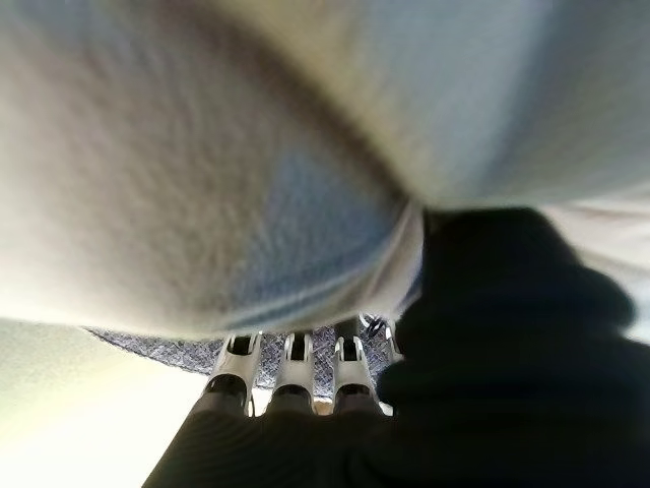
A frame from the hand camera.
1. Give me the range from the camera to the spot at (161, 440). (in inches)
about 27.6 inches
